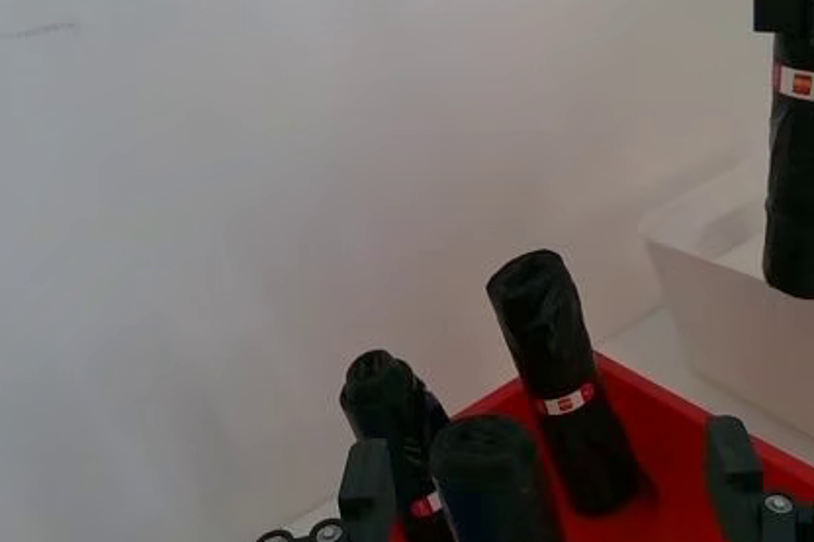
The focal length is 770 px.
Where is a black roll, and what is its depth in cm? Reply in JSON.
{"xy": [533, 290], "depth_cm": 39.5}
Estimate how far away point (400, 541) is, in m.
0.39
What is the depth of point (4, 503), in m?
0.44
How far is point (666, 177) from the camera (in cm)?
63.7
